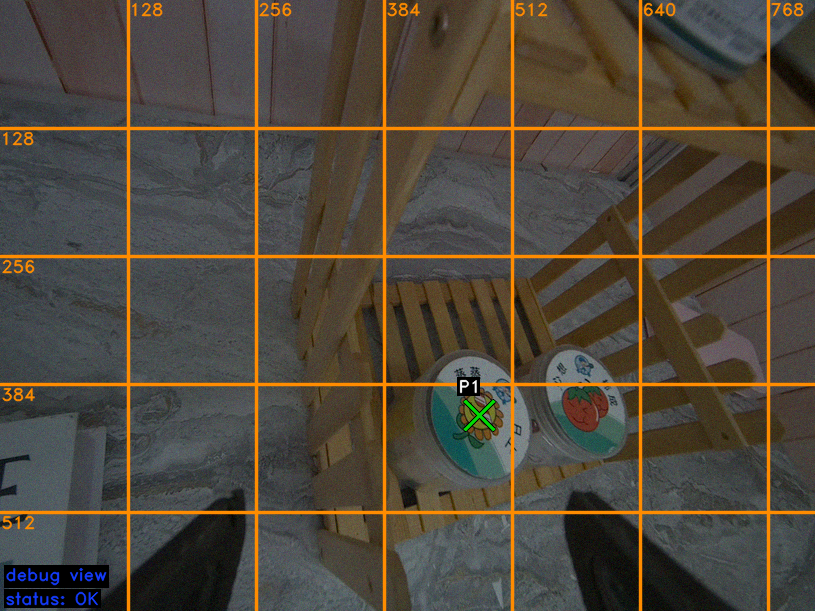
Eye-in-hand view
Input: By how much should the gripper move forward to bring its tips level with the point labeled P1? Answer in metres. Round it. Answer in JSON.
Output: {"value_m": 0.11}
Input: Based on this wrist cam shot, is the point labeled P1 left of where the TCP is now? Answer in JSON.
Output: {"value": false}
